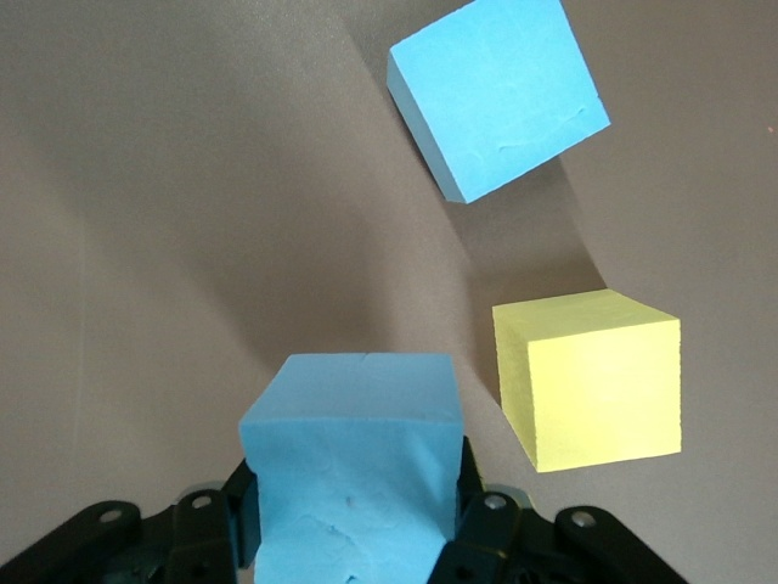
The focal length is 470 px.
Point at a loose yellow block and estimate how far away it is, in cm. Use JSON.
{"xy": [588, 378], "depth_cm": 19.0}
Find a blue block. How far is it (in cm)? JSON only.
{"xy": [497, 97], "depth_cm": 16.7}
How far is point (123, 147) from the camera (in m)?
0.223
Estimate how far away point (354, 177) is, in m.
0.229
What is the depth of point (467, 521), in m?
0.106
